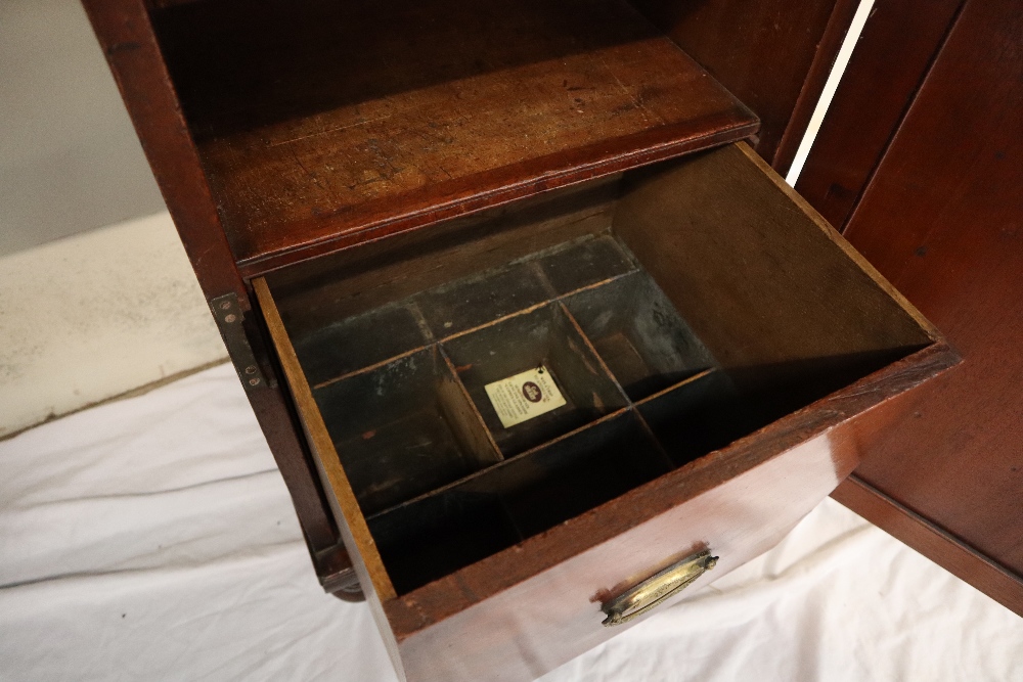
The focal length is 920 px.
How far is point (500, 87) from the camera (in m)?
0.734
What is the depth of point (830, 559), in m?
0.973
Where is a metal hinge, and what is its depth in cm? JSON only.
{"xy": [237, 341], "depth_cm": 64.0}
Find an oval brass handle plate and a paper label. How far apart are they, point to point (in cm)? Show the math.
Oval brass handle plate: pixel (657, 588), depth ≈ 68.9 cm
Paper label: pixel (524, 396), depth ≈ 94.1 cm
Difference across the image ≈ 16.1 cm
Depth difference = 94.1 − 68.9 = 25.2 cm
Straight-line distance = √(difference across the image² + depth difference²) = √(16.1² + 25.2²) = 29.9 cm
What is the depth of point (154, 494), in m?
1.000
